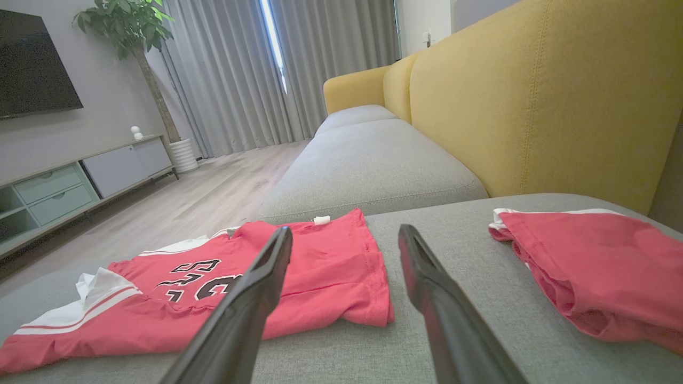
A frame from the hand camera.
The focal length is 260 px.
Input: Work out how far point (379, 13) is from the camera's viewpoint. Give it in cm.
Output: I'd say 300.4cm.
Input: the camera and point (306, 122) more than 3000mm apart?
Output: yep
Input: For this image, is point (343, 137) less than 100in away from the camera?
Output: yep
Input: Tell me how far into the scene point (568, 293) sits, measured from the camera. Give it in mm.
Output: Maybe 173mm.
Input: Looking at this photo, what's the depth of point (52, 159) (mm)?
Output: 1934mm from the camera.
